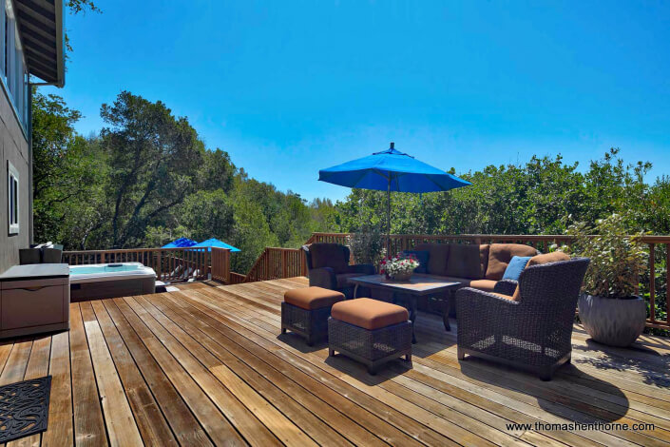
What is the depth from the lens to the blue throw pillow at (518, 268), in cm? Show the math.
Opposite edges: (502, 279), (531, 256)
True size across the line of sight ≈ 40.9 cm
Apparent size = sqrt((531 - 502)^2 + (279 - 256)^2) = 37 px
Focal length ≈ 340 px
Depth = focal length * true size / apparent size = 340 * 40.9 / 37 = 375.8 cm
